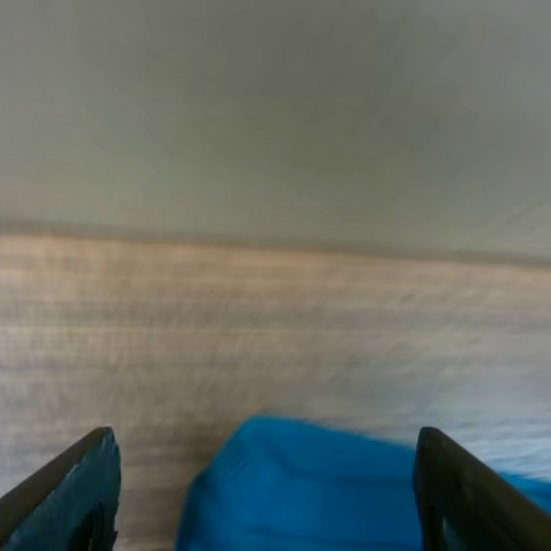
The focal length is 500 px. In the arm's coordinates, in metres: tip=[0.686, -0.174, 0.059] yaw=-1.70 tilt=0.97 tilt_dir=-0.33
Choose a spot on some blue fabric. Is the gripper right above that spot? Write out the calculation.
Blue fabric: at (303, 489)
Spot straight below the gripper: (206, 481)
Error right in the image ≈ 0.029 m
Error up in the image ≈ -0.001 m
Image right, in the arm's axes = (cos(yaw), sin(yaw)) = (cos(-1.70), sin(-1.70)) = (-0.129, -0.992)
Image up, in the arm's axes = (-sin(yaw), cos(yaw)) = (0.992, -0.129)
Move = error right · image right + error up · image up = 0.029 · (-0.129, -0.992) + (-0.001) · (0.992, -0.129) = (-0.005, -0.029) m
Target = tip + move = (0.686, -0.174) + (-0.005, -0.029) = (0.681, -0.203) m
Distance to move = √((-0.005)² + (-0.029)²) = 0.029 m
Lined up (within 0.02 m)? 0.029 ≥ 0.02, so no
